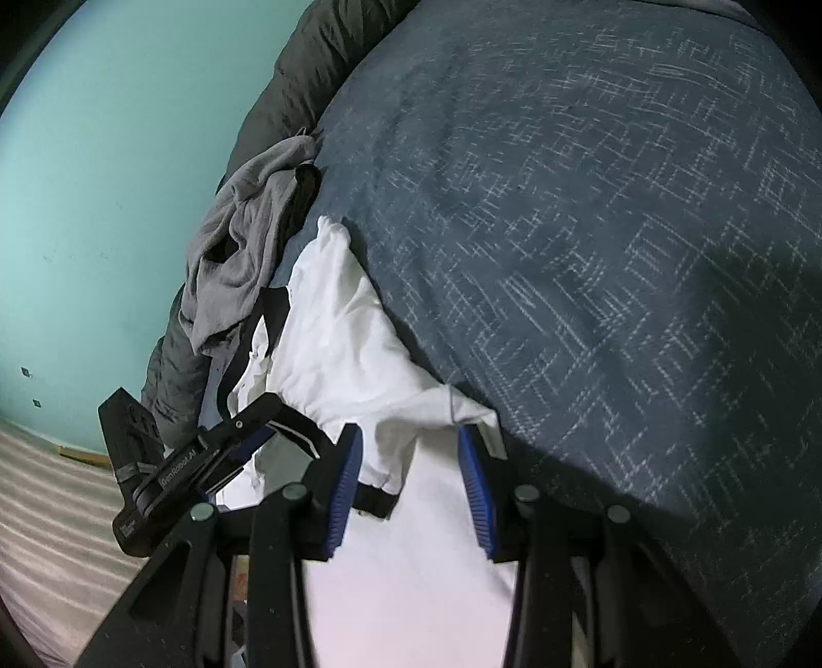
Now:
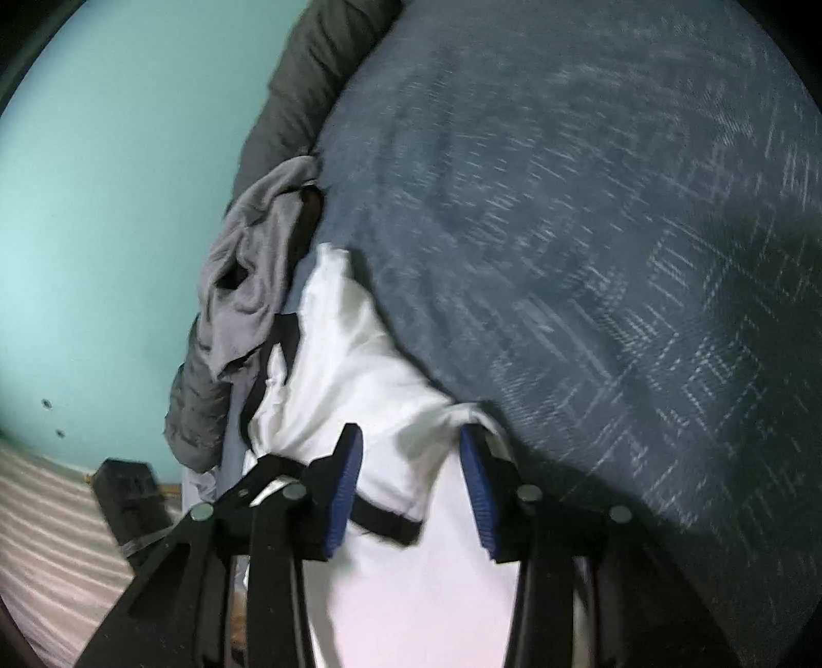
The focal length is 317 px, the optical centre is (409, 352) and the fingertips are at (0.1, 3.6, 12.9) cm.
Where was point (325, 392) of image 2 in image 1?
[309, 365]
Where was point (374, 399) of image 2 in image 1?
[361, 373]
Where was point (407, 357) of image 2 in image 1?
[395, 331]
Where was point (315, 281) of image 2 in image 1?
[305, 256]
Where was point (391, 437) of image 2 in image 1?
[376, 412]
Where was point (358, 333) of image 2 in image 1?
[348, 304]
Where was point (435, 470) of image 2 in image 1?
[415, 443]
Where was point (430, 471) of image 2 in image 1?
[410, 444]
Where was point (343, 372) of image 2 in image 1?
[331, 341]
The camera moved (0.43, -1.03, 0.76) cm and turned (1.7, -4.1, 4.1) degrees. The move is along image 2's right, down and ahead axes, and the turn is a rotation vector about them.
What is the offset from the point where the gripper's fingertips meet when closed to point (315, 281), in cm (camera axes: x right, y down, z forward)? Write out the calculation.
Match in image 1: (305, 256)
Lens distortion: small
Corrected for the turn = (305, 256) rotated by (-1.7, 4.1, -4.1) degrees = (324, 275)
Disparity in x = 324 − 315 = 9 px, too small to triangulate
Depth ≈ 30.6 cm
Right of the camera ≈ -9.6 cm
Down from the camera ≈ -7.2 cm
From the fingertips = (right, down, depth) − fingertips = (-9.6, -7.2, 30.6) − (0.1, 3.6, 12.9) = (-9.7, -10.8, 17.7) cm
Is that point where the fingertips would close? no
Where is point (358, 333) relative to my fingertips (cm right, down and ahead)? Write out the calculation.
Match in image 1: (348, 304)
Lens distortion: too large to triangulate
Depth ≈ 18.4 cm
Right of the camera = (x − centre x) × depth ÷ focal length = (358 − 409) × 18.4 ÷ 317 = -3.0 cm
Down from the camera = (y − centre y) × depth ÷ focal length = (333 − 352) × 18.4 ÷ 317 = -1.1 cm
From the fingertips = (right, down, depth) − fingertips = (-3.0, -1.1, 18.4) − (0.1, 3.6, 12.9) = (-3.1, -4.7, 5.5) cm
Is that point where the fingertips would close? no
